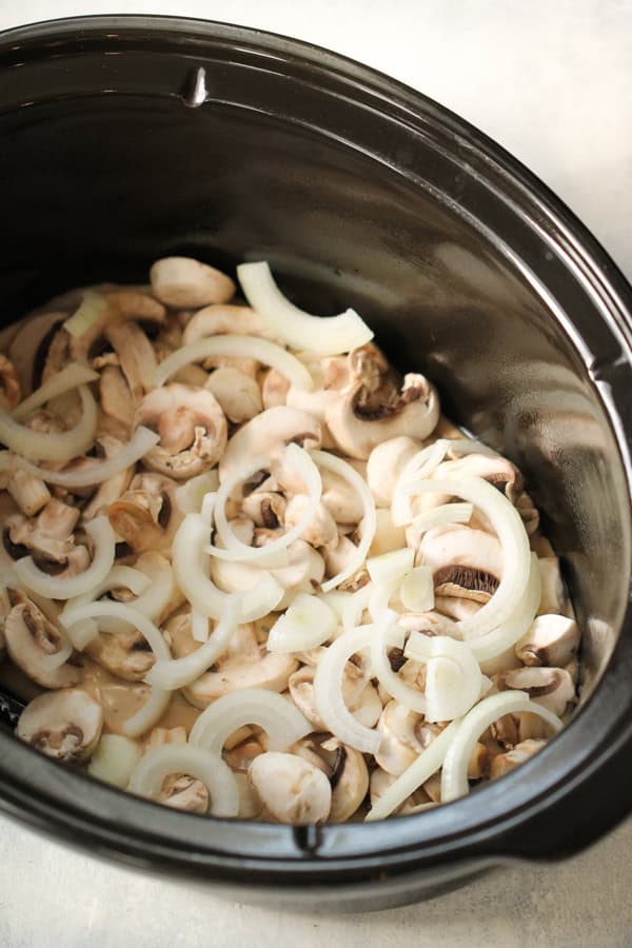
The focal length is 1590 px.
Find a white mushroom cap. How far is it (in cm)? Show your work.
Pixel: (269, 437)
Opposite edges: (220, 458), (314, 418)
Span in pixels = √((314 − 220)² + (458 − 418)²) = 102 px
Actual span ≈ 4.3 cm
Depth = focal length × actual span ÷ span in pixels = 1590 × 4.3 ÷ 102 = 67.0 cm
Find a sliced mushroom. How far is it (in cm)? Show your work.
Pixel: (231, 664)
Opposite edges: (172, 649), (289, 676)
Span in pixels = √((289 − 172)² + (676 − 649)²) = 120 px
Actual span ≈ 4.8 cm
Depth = focal length × actual span ÷ span in pixels = 1590 × 4.8 ÷ 120 = 63.6 cm
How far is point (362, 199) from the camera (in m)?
0.661
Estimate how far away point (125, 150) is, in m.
0.672
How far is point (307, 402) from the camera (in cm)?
68.5
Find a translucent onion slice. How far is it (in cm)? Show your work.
Pixel: (508, 542)
Opposite edges: (472, 477), (508, 616)
Span in pixels = √((508 − 472)² + (616 − 477)²) = 144 px
Actual span ≈ 5.7 cm
Depth = focal length × actual span ÷ span in pixels = 1590 × 5.7 ÷ 144 = 62.9 cm
